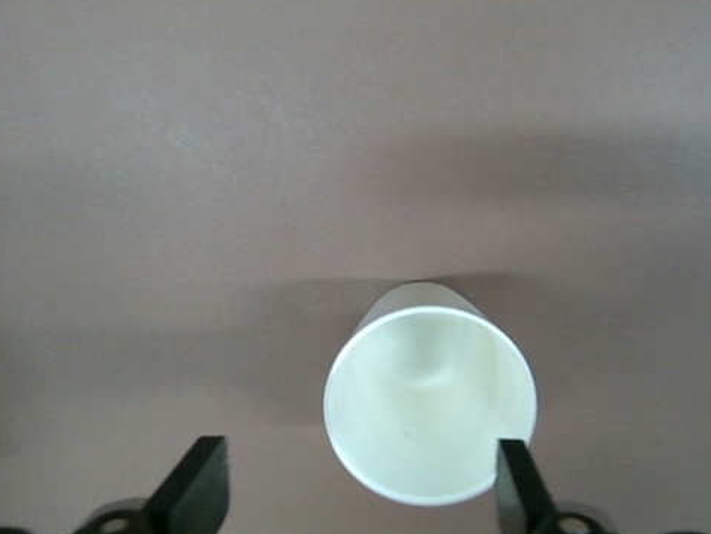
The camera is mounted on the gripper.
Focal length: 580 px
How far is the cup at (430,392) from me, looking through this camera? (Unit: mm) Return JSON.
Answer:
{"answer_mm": 283}
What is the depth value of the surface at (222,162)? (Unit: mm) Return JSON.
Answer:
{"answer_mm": 279}
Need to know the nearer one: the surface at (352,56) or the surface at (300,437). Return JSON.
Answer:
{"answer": "surface at (352,56)"}
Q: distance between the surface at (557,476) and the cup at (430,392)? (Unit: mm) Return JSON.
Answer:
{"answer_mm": 89}
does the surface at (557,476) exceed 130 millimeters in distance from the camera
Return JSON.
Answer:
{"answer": true}
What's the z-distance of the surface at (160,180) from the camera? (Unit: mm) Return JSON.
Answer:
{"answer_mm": 283}
